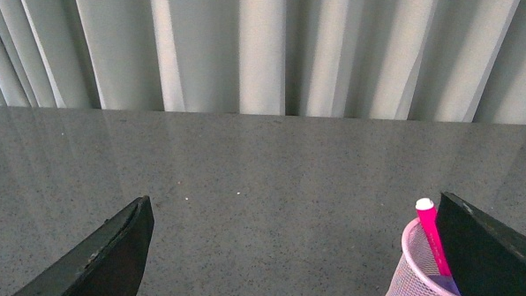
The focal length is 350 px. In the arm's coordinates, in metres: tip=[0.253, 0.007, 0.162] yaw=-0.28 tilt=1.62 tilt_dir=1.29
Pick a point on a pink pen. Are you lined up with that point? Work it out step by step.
Pink pen: pixel (425, 206)
Going straight down, the gripper lands: below the picture
Offset right in the picture: about 0.126 m
Offset up in the picture: about 0.136 m
Picture right, in the arm's axes = (cos(yaw), sin(yaw)) = (cos(-0.28), sin(-0.28)) = (0.961, -0.276)
Picture up, in the arm's axes = (-sin(yaw), cos(yaw)) = (0.276, 0.961)
Move = offset right * picture right + offset up * picture up = 0.126 * (0.961, -0.276) + 0.136 * (0.276, 0.961) = (0.159, 0.096) m
Goal = tip + move = (0.253, 0.007) + (0.159, 0.096) = (0.412, 0.103) m
Distance to move = sqrt(0.159^2 + 0.096^2) = 0.186 m
Lined up (within 0.02 m)? 0.186 >= 0.02, so no
